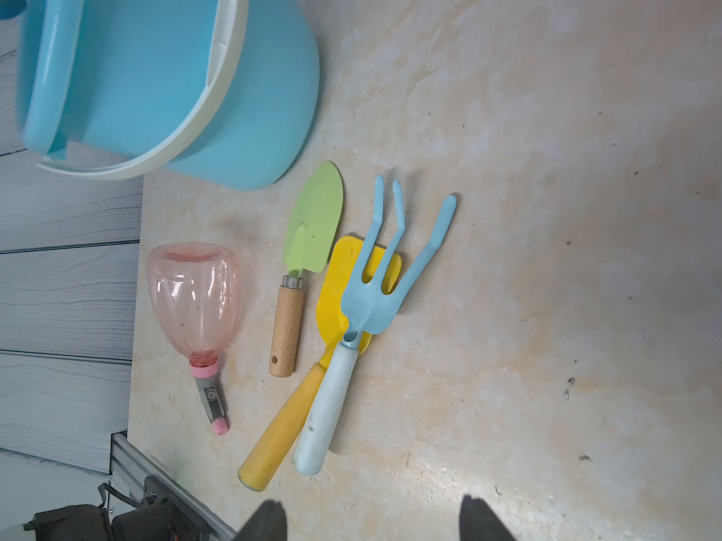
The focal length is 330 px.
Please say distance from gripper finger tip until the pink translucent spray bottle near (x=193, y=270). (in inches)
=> 11.7 inches.
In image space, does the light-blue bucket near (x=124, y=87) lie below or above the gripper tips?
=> Above.
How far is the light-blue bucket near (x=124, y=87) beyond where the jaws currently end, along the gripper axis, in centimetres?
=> 17.4 centimetres.
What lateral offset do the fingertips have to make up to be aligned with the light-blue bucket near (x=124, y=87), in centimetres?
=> Left by 15.3 centimetres.
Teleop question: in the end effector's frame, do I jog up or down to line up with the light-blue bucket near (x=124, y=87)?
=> Up.
